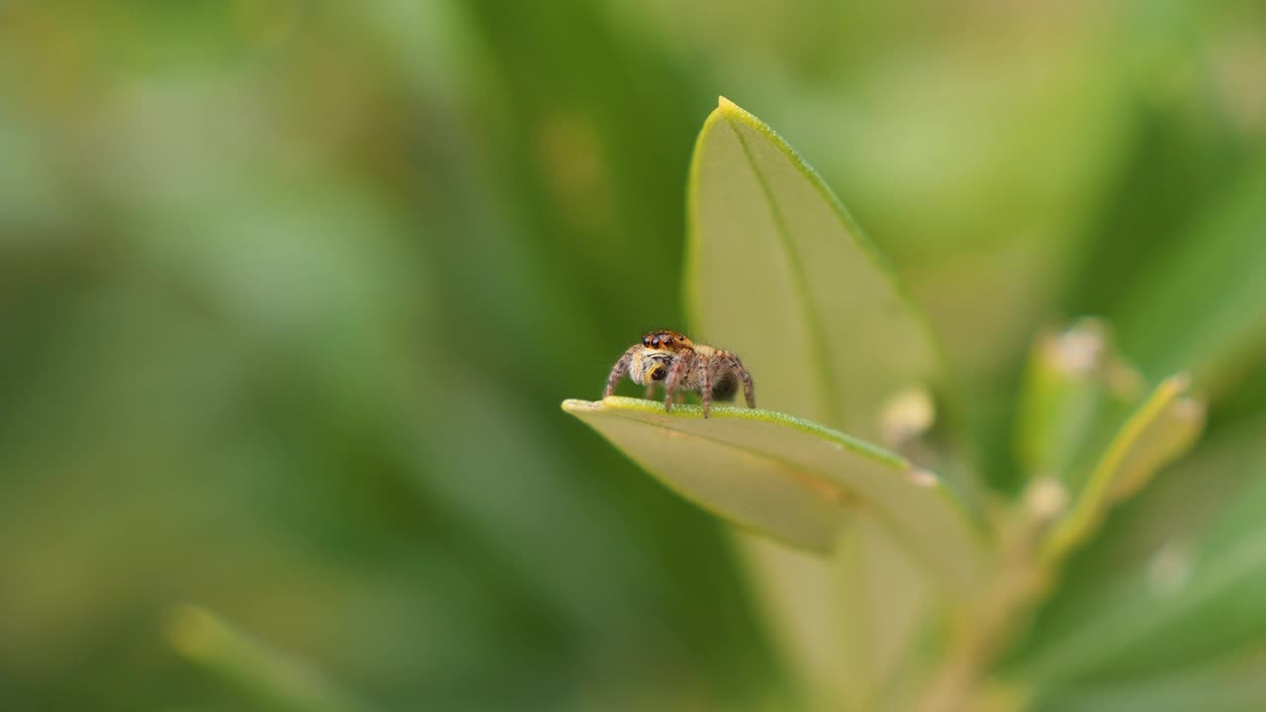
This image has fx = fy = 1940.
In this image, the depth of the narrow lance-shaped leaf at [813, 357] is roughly 88 mm.
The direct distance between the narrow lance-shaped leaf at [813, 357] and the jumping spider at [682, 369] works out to 6 mm.
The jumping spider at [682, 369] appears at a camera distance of 88 mm.
